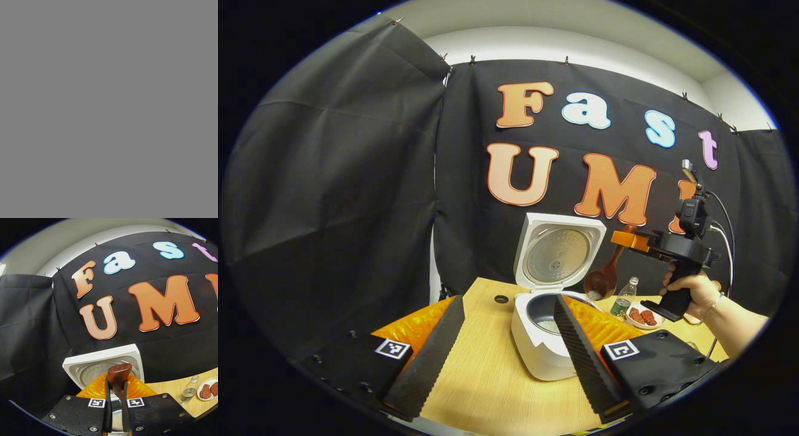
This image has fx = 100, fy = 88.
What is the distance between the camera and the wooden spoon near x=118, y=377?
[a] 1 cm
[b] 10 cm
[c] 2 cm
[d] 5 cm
[b]
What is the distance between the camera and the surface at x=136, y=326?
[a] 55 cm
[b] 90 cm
[a]
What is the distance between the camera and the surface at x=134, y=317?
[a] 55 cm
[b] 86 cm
[a]
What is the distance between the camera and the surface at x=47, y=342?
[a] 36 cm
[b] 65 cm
[b]
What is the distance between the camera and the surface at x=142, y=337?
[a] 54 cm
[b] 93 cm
[a]
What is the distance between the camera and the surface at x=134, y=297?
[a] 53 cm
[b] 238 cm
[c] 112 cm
[a]
